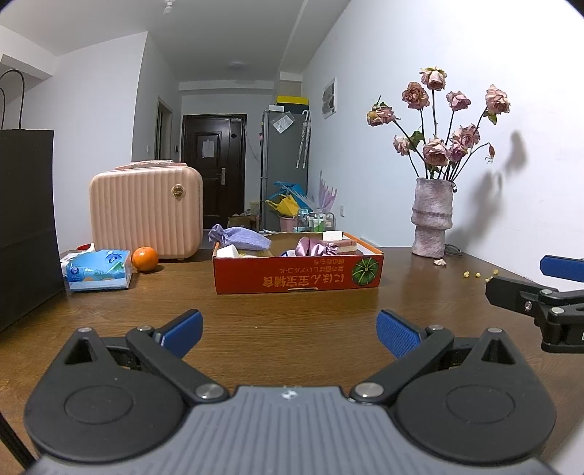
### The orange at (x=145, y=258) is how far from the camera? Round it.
About 56 cm

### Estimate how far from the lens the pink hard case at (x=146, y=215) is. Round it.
About 61 cm

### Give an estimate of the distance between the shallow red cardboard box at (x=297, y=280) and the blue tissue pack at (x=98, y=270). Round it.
About 39 cm

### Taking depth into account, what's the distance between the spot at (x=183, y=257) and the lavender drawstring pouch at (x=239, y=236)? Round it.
About 20 cm

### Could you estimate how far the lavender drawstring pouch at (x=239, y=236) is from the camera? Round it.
About 55 cm

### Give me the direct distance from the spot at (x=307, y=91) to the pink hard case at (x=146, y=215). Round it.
About 328 cm

